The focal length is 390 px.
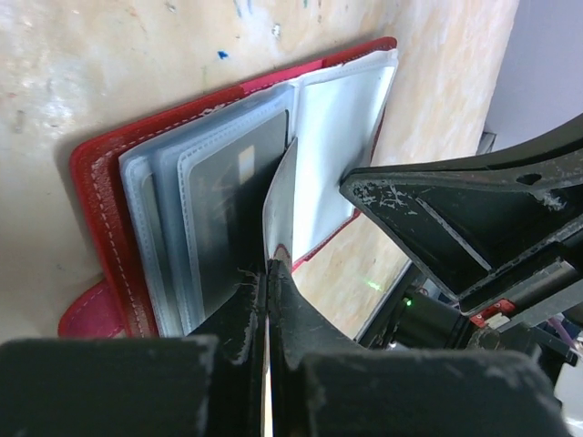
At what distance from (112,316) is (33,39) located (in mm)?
75

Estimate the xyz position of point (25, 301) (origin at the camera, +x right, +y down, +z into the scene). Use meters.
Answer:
(-0.066, 0.021, 0.093)

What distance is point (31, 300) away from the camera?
0.09m

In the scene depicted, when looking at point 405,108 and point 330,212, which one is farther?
point 405,108

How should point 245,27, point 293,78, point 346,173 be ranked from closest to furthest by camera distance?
point 245,27 < point 293,78 < point 346,173

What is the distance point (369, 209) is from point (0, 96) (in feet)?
0.53

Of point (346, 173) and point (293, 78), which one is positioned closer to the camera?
point (293, 78)

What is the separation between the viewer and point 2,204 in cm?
8.0

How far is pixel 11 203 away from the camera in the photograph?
82 millimetres

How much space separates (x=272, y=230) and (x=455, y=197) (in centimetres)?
9.1

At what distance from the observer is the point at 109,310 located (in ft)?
0.37

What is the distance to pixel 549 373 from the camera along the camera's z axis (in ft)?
1.16

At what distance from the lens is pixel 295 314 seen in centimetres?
9.3

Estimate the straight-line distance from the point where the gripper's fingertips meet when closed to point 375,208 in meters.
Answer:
0.08

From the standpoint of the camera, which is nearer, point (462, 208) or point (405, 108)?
point (462, 208)

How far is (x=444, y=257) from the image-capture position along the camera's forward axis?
201 millimetres

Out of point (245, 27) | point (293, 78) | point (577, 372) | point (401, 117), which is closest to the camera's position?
point (245, 27)

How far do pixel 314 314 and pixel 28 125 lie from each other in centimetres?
7.5

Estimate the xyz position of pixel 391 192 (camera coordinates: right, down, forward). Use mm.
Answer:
(48, -13, 194)

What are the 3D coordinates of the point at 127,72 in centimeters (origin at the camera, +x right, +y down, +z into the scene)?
(-4.0, -3.5, 9.3)

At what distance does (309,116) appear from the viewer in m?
0.15

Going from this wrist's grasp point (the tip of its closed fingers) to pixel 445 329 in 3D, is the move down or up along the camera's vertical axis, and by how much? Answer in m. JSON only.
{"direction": "down", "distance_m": 0.091}

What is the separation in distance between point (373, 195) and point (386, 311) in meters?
0.25

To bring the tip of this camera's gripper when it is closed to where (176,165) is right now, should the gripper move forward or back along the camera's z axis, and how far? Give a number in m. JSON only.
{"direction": "back", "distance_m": 0.050}

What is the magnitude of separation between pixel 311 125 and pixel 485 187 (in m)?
0.08

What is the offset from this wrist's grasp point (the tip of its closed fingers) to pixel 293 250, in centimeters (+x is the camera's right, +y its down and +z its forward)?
(1.0, -0.4, 4.0)

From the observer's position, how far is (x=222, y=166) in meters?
0.12
